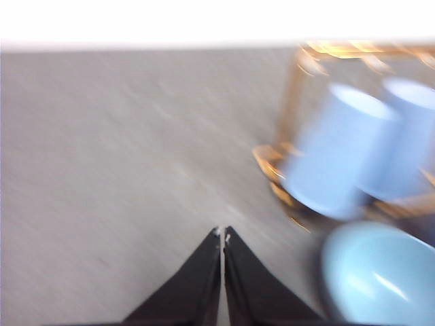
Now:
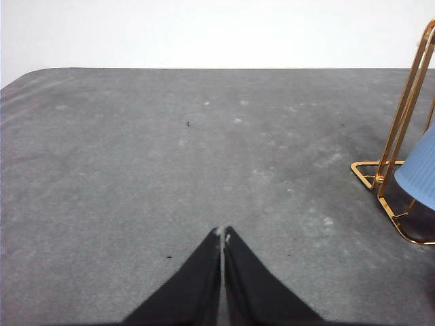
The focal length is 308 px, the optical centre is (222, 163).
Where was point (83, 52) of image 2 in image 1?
out of view
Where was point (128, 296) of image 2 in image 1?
[72, 303]
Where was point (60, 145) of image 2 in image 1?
out of view
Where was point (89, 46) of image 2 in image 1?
[4, 32]
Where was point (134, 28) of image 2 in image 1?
[52, 12]
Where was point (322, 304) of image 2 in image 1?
hidden
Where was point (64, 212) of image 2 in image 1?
[2, 231]
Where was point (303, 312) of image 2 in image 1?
on the gripper
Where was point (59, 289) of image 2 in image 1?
[10, 305]
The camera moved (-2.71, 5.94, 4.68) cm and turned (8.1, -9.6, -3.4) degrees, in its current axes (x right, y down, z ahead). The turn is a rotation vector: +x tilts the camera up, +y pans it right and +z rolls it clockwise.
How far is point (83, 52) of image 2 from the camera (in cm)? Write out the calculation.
Match in image 1: out of view, so can't triangulate
Depth by eye ≈ 67.7 cm
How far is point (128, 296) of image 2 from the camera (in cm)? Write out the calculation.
Match in image 1: (72, 303)
Lens distortion: small
Without the rotation = (72, 303) rotated by (-8.1, 9.6, 3.4) degrees = (114, 339)
Shift in y = 339 − 296 = 43 px
Pixels from centre = 339 − 163 = 176 px
Depth = (focal length × move down − pixels from centre × move ahead) ÷ shift = (308 × 5.94 − 176 × 4.68) ÷ 43 = (1829.52 − 823.68) ÷ 43 = 1005.84 ÷ 43 = 23.4 cm
